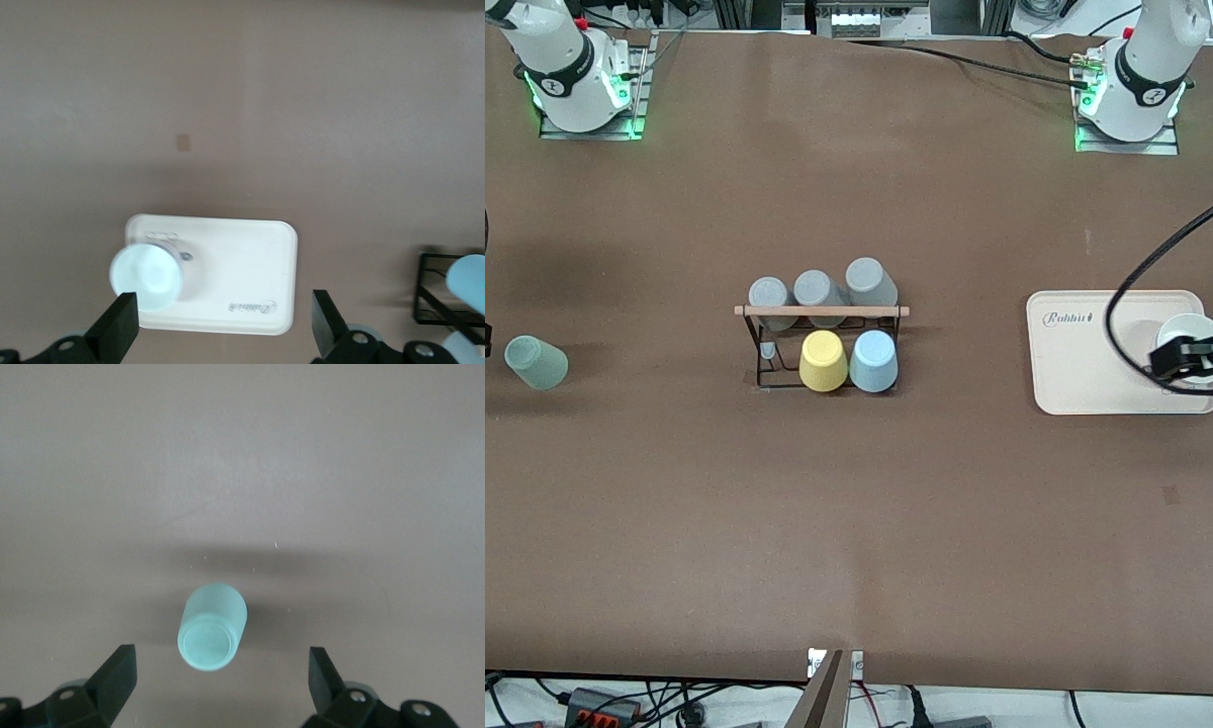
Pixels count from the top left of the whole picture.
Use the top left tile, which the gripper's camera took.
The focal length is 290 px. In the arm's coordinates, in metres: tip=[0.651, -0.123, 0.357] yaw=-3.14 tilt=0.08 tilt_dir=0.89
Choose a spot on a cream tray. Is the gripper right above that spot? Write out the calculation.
Cream tray: at (242, 264)
Where the gripper would land: (249, 190)
Offset right in the image ≈ -0.013 m
Offset up in the image ≈ -0.138 m
Image right, in the arm's axes = (cos(yaw), sin(yaw)) = (cos(-3.14), sin(-3.14)) = (-1.000, -0.002)
Image up, in the arm's axes = (-sin(yaw), cos(yaw)) = (0.002, -1.000)
Move = offset right · image right + offset up · image up = -0.013 · (-1.000, -0.002) + (-0.138) · (0.002, -1.000) = (0.013, 0.138) m
Goal = tip + move = (0.651, -0.123) + (0.013, 0.138) = (0.664, 0.015) m
Length of the move = √(0.013² + 0.138²) = 0.139 m
Lined up (within 0.02 m)? 0.139 ≥ 0.02, so no
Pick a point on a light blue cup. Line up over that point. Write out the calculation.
Light blue cup: at (466, 279)
Where the gripper would land: (249, 190)
Offset right in the image ≈ 0.318 m
Offset up in the image ≈ -0.118 m
Image right, in the arm's axes = (cos(yaw), sin(yaw)) = (cos(-3.14), sin(-3.14)) = (-1.000, -0.002)
Image up, in the arm's axes = (-sin(yaw), cos(yaw)) = (0.002, -1.000)
Move = offset right · image right + offset up · image up = 0.318 · (-1.000, -0.002) + (-0.118) · (0.002, -1.000) = (-0.318, 0.117) m
Goal = tip + move = (0.651, -0.123) + (-0.318, 0.117) = (0.333, -0.006) m
Length of the move = √((-0.318)² + 0.117²) = 0.339 m
Lined up before moving (within 0.02 m)? 0.339 ≥ 0.02, so no
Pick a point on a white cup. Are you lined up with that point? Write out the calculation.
White cup: at (148, 276)
Where the gripper would land: (249, 190)
Offset right in the image ≈ -0.185 m
Offset up in the image ≈ -0.154 m
Image right, in the arm's axes = (cos(yaw), sin(yaw)) = (cos(-3.14), sin(-3.14)) = (-1.000, -0.002)
Image up, in the arm's axes = (-sin(yaw), cos(yaw)) = (0.002, -1.000)
Move = offset right · image right + offset up · image up = -0.185 · (-1.000, -0.002) + (-0.154) · (0.002, -1.000) = (0.185, 0.154) m
Goal = tip + move = (0.651, -0.123) + (0.185, 0.154) = (0.836, 0.031) m
Length of the move = √(0.185² + 0.154²) = 0.241 m
Lined up (within 0.02 m)? 0.241 ≥ 0.02, so no
